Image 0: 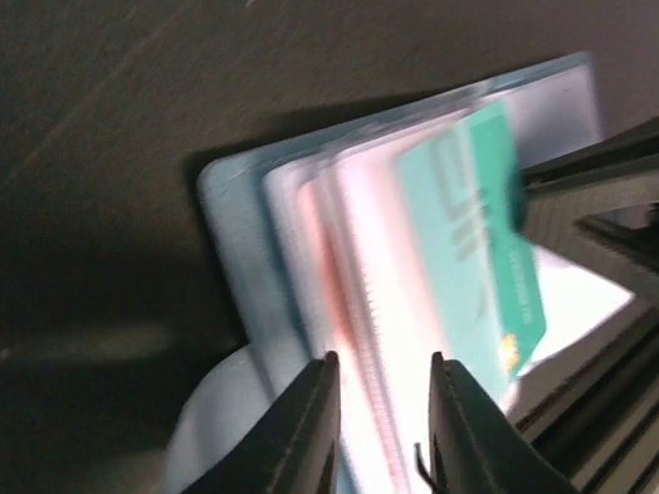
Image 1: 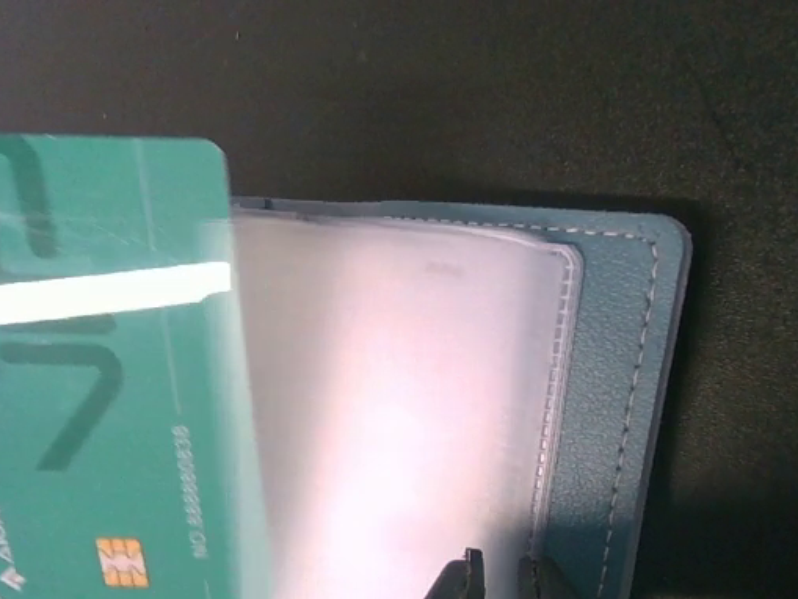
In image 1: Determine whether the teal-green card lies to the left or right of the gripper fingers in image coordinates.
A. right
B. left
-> B. left
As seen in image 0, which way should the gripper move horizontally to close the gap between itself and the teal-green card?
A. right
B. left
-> A. right
